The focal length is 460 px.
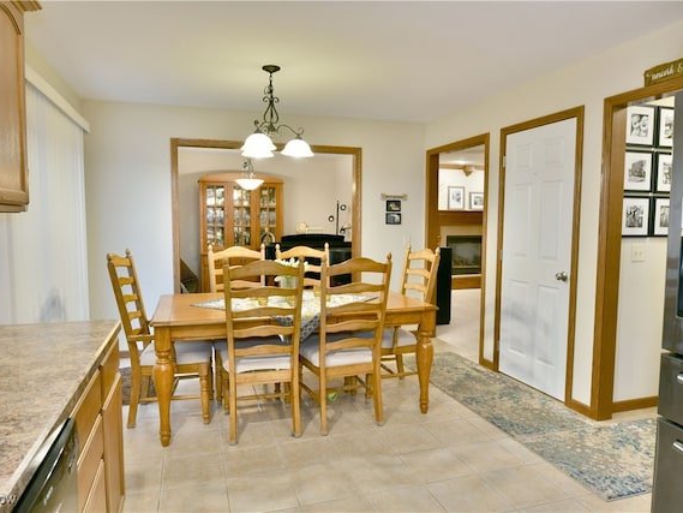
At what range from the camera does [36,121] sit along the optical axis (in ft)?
9.41

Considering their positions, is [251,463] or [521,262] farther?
[521,262]

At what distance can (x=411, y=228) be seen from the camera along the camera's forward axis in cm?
519

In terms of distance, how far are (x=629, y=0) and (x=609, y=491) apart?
236 cm

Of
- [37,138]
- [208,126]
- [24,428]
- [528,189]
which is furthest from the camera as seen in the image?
[208,126]

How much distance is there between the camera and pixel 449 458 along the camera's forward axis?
2.50 meters

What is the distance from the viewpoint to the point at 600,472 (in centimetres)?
237

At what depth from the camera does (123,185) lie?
4227mm

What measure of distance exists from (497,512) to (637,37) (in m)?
2.70

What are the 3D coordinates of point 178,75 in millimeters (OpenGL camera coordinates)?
(-1210, 1342, -3384)

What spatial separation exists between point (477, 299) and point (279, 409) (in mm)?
5230

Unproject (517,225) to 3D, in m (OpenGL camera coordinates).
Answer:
(1.42, 0.25, -3.72)

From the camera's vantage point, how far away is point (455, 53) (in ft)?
9.70

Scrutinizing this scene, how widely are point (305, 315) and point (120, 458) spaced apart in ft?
3.97

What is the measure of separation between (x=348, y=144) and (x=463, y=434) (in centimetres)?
314

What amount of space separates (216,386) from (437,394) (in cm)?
161

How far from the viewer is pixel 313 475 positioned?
7.61 feet

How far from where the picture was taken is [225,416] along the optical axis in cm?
301

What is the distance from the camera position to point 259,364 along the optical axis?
8.66 ft

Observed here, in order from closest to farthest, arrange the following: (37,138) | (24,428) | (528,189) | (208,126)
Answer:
1. (24,428)
2. (37,138)
3. (528,189)
4. (208,126)

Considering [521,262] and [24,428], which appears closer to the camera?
[24,428]

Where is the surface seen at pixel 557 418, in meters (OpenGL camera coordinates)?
(1.41, -1.06, -3.04)

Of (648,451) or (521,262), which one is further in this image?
(521,262)
